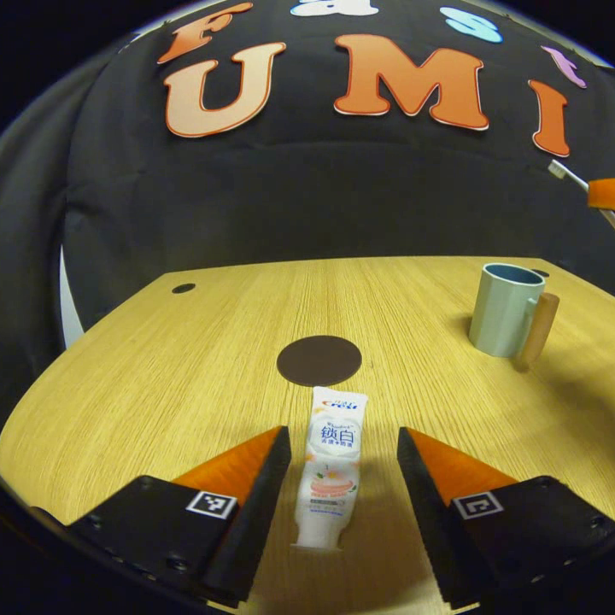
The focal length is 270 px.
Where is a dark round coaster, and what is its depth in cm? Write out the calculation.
Location: (318, 360)
Endpoints: (277, 360), (361, 360)
Apparent size = 361 − 277 = 84 px
True size ≈ 9.6 cm
Distance = focal length × true size ÷ apparent size = 270 × 9.6 ÷ 84 = 30.9 cm
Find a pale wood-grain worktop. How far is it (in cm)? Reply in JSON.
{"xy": [156, 376], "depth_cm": 26.9}
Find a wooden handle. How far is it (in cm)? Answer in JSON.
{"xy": [539, 328], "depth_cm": 22.0}
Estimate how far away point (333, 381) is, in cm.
27.0
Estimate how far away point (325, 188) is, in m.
0.543
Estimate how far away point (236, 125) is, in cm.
42.0
